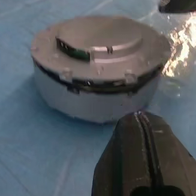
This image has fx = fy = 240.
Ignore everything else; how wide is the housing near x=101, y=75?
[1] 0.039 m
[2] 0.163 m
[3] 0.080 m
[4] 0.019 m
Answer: [3]
